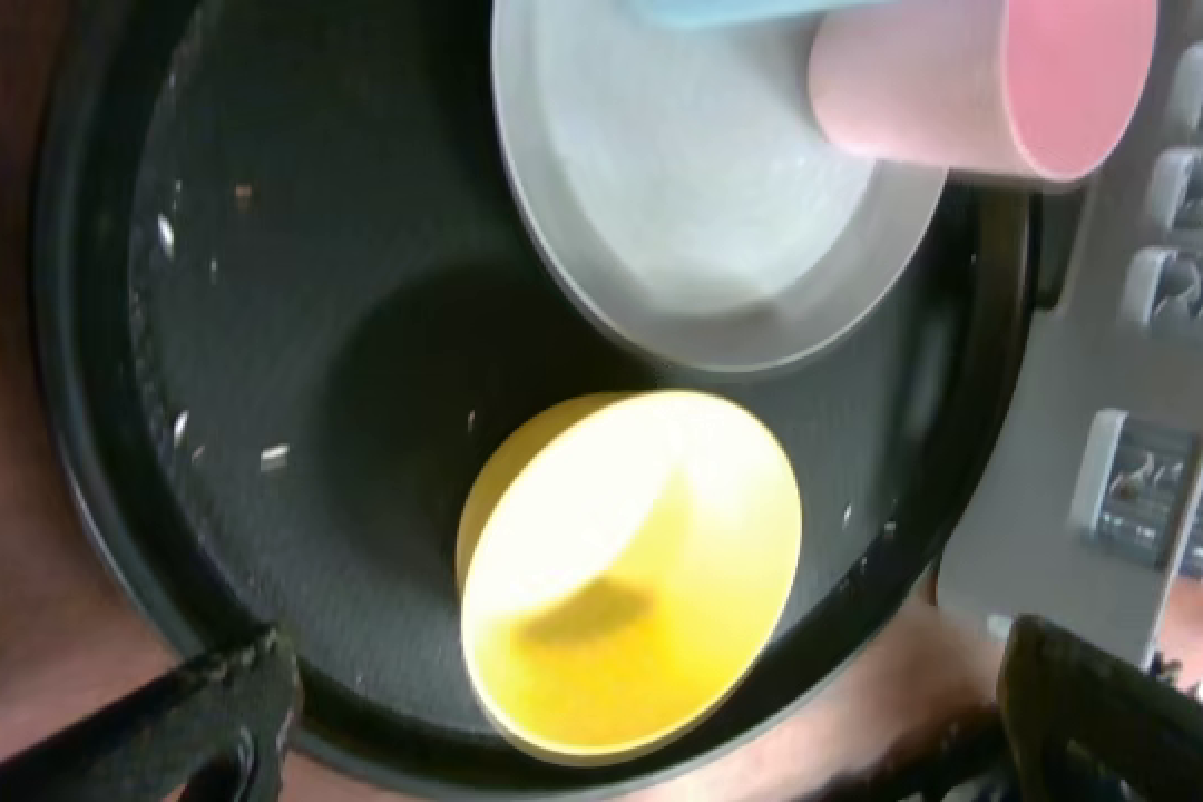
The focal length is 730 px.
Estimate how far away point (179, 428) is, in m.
0.189
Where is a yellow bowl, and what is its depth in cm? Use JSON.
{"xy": [631, 522], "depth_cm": 27.0}
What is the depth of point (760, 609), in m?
0.259
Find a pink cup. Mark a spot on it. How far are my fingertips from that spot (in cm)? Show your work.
Where the fingertips would meet: at (647, 659), depth ≈ 9.5 cm
Pink cup: at (961, 85), depth ≈ 20.1 cm
Ahead = object depth - fingertip depth = 20.1 - 9.5 = 10.6 cm
Right of the fingertips ≈ 8.7 cm
Down from the fingertips ≈ -12.2 cm
Total distance = √(ahead² + right² + down²) = √(10.6² + 8.7² + (-12.2)²) = 18.4 cm
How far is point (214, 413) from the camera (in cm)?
19.3
